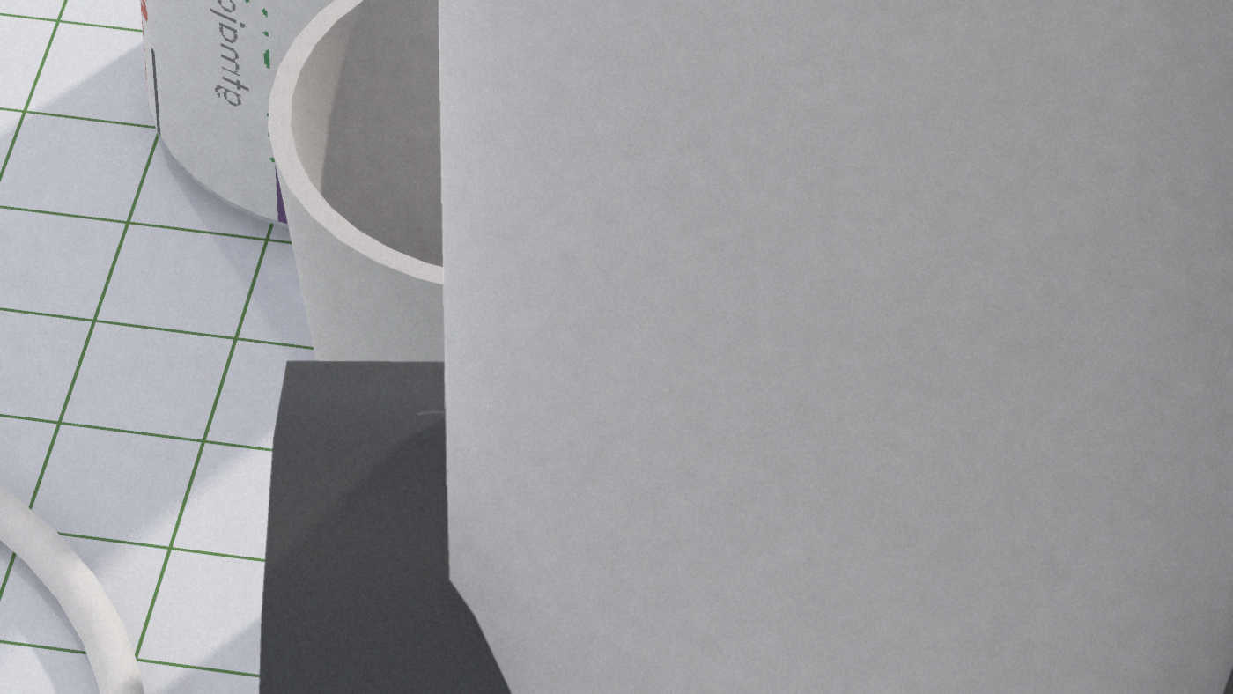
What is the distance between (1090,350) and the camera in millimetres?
465

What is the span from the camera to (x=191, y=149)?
80.9 cm

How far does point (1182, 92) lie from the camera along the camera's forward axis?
452 millimetres

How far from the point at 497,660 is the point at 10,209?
316 millimetres

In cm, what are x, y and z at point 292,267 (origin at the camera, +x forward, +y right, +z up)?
(80.6, -5.0, 1.2)

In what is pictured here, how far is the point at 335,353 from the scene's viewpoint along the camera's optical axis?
2.297ft

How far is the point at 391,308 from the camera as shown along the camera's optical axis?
26.74 inches

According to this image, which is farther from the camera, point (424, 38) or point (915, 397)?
point (424, 38)

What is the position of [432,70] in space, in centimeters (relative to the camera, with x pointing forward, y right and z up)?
(72.4, -2.5, 3.8)

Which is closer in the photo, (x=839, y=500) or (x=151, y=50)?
(x=839, y=500)

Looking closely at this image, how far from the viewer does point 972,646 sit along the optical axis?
485 mm

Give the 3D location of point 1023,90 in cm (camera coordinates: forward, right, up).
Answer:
(44.4, 3.4, 2.2)

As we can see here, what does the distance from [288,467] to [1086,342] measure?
0.330 feet

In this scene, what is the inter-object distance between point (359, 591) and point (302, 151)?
19.1cm

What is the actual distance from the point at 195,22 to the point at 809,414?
335mm

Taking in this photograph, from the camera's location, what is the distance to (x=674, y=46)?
44.6 centimetres

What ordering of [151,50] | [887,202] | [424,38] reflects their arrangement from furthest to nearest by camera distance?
[151,50], [424,38], [887,202]

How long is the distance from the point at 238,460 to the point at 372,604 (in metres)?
0.26

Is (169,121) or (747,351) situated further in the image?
(169,121)

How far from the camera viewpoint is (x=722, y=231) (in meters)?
0.46

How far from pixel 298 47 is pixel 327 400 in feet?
0.54

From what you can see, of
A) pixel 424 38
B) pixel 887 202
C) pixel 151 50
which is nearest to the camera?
pixel 887 202

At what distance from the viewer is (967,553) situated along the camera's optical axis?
477mm
